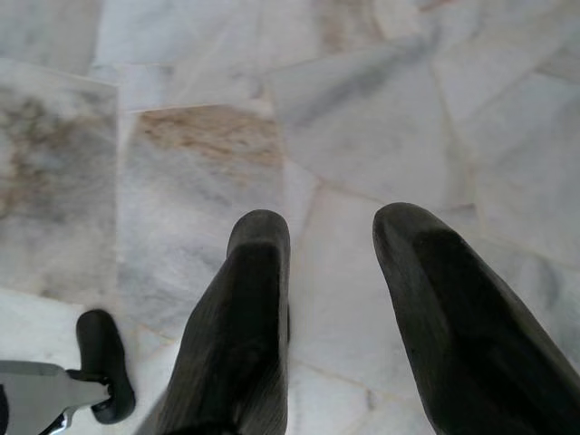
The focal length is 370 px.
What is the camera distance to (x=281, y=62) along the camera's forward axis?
0.693 metres

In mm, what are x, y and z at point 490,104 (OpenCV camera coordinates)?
(396, -213, 706)

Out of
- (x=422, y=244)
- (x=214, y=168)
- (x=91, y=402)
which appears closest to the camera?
(x=422, y=244)

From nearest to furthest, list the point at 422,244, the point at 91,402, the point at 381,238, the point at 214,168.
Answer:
1. the point at 422,244
2. the point at 381,238
3. the point at 91,402
4. the point at 214,168

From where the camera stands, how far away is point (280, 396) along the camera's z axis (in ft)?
0.215

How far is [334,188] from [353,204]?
0.149 ft

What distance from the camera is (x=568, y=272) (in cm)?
64.8

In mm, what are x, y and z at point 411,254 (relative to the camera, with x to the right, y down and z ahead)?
(25, 8, 74)

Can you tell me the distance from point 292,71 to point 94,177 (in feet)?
1.375

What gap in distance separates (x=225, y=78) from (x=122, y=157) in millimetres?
242

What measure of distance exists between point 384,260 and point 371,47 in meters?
0.695

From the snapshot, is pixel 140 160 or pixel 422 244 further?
pixel 140 160

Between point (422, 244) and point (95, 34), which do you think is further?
point (95, 34)

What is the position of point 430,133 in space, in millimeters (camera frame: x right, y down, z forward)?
(264, -149, 675)

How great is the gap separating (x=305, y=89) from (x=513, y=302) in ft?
2.207

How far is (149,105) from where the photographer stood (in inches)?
27.17

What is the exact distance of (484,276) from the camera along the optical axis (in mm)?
63

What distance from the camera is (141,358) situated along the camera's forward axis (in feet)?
2.095

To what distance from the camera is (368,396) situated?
24.70 inches

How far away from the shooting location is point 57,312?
0.652m

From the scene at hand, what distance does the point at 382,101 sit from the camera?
0.680 m

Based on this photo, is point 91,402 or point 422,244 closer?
point 422,244

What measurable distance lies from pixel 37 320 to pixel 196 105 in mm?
482
